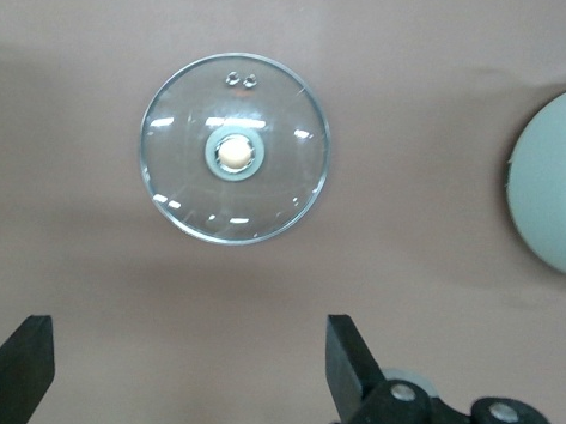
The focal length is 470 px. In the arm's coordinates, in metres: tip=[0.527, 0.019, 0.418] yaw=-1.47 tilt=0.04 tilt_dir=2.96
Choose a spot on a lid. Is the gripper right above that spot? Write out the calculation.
Lid: pixel (233, 151)
Spot straight below the gripper: (215, 162)
Error right in the image ≈ 0.022 m
Error up in the image ≈ 0.015 m
Image right, in the arm's axes = (cos(yaw), sin(yaw)) = (cos(-1.47), sin(-1.47)) = (0.101, -0.995)
Image up, in the arm's axes = (-sin(yaw), cos(yaw)) = (0.995, 0.101)
Move = error right × image right + error up × image up = 0.022 × (0.101, -0.995) + 0.015 × (0.995, 0.101) = (0.017, -0.020) m
Goal = tip + move = (0.527, 0.019) + (0.017, -0.020) = (0.544, -0.001) m
Length of the move = √(0.017² + (-0.020)²) = 0.026 m
Lined up (within 0.02 m)? 0.026 ≥ 0.02, so no
